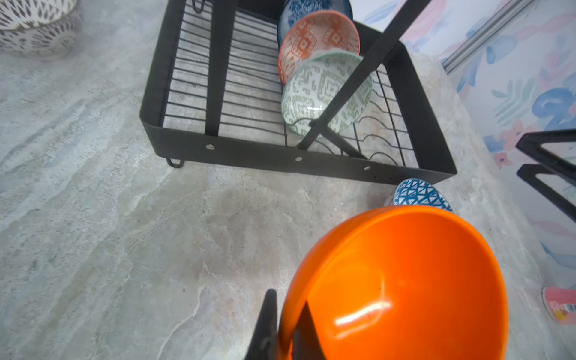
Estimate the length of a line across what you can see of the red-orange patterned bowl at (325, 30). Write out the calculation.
Real span: about 10.4 cm
Edge pixels: (278, 56), (354, 25)
Span in pixels = sqrt((354 - 278)^2 + (56 - 25)^2) = 82 px
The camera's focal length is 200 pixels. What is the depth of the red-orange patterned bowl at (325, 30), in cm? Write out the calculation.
Depth = focal length * real span / span in pixels = 200 * 10.4 / 82 = 25.4 cm
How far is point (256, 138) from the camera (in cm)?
29.1
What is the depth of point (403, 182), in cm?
28.1
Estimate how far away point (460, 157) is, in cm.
45.9
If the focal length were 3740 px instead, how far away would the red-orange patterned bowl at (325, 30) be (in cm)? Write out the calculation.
Depth = focal length * real span / span in pixels = 3740 * 10.4 / 82 = 474.3 cm
